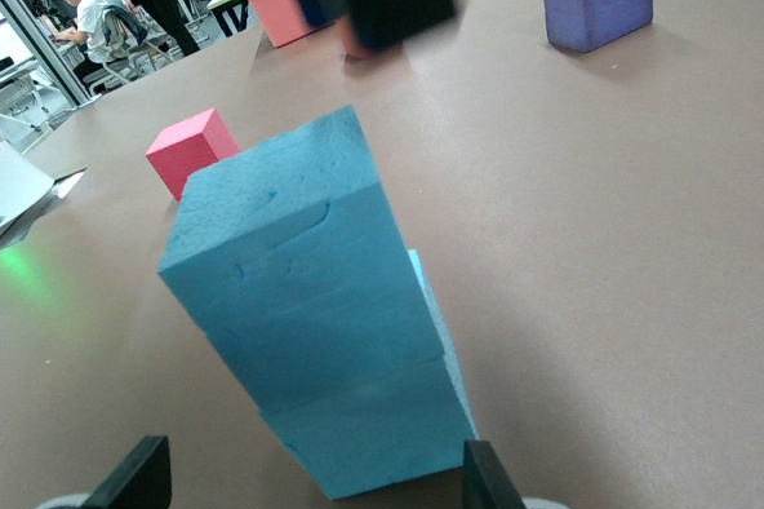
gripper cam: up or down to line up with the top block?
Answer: up
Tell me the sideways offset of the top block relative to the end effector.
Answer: left 0.6 centimetres
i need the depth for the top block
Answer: 12.2 centimetres
